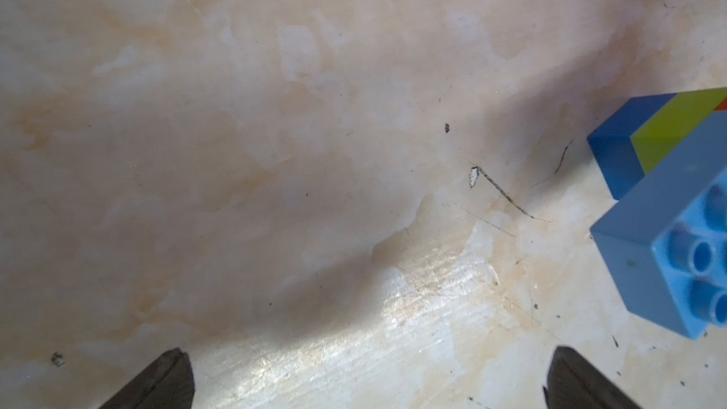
Query: Reading the image from its top edge downward, does the blue brick near 702,211 come after the green lego brick near 691,107?
Result: yes
Query: In a sideways sweep starting at the far right edge of the camera view, does the gripper line up with the green lego brick near 691,107 after or before its current spot?
Result: before
